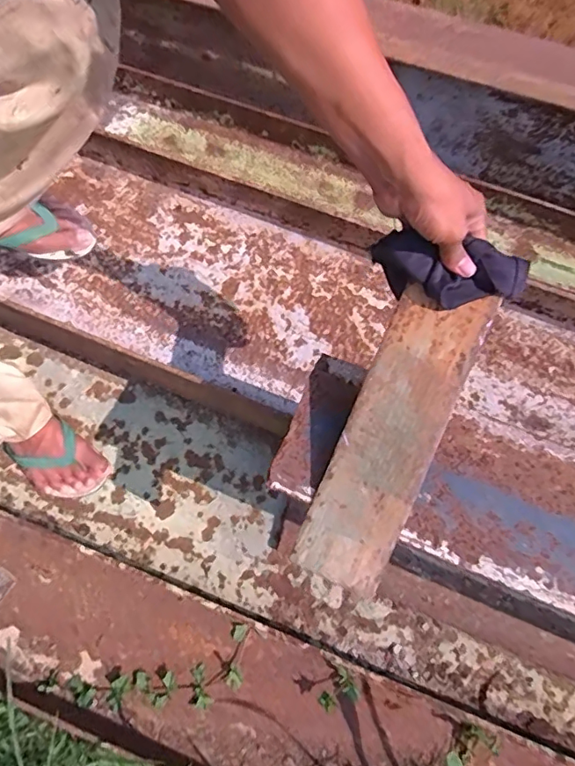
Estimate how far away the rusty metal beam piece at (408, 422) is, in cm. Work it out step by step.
Edges: (477, 300), (351, 591)
Actual span ≈ 31.6 cm
Span in pixels = sqrt((477 - 351)^2 + (591 - 300)^2) = 317 px
Focal length ≈ 520 px
Distance from the camera = focal length * actual span / span in pixels = 520 * 31.6 / 317 = 51.8 cm
